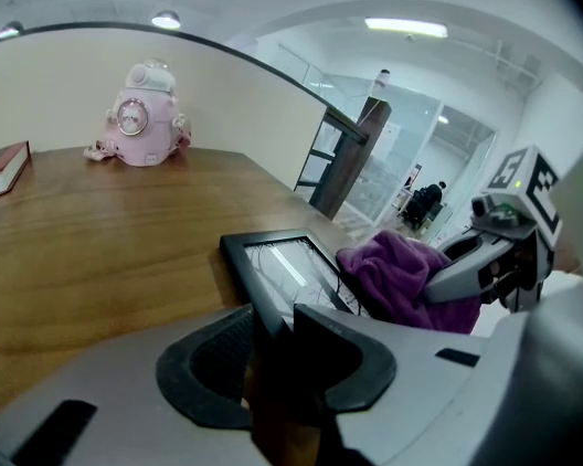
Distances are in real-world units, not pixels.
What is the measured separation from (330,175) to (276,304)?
3.339 ft

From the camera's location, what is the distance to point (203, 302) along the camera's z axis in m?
0.102

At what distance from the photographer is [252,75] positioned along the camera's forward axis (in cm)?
31.6

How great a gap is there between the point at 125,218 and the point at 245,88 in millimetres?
423

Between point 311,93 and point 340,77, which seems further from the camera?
point 340,77

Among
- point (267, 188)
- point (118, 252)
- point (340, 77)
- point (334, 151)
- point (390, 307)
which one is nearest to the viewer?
point (118, 252)

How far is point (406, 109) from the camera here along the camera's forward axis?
7.162ft

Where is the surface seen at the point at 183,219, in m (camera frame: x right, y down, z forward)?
(-0.114, -0.014, 0.154)

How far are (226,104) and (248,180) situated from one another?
0.240 m

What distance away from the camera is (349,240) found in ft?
0.867

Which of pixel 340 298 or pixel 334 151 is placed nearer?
pixel 340 298

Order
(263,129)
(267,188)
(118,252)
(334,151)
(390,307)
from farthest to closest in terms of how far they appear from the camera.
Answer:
(334,151) > (263,129) > (267,188) > (390,307) > (118,252)

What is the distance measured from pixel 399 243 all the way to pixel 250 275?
0.495 ft

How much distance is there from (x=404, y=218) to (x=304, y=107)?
3.972 meters

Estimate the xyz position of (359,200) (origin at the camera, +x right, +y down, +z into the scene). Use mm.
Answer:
(1324, -620, 3116)

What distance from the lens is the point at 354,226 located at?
2547 millimetres

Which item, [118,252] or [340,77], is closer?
[118,252]

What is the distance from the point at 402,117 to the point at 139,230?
359.4 cm

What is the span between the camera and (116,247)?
92mm

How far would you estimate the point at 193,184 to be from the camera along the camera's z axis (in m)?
0.215

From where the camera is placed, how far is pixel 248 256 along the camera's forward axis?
139mm

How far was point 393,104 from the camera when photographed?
2.297 metres

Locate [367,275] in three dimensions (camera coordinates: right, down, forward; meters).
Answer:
(0.077, 0.043, 0.163)
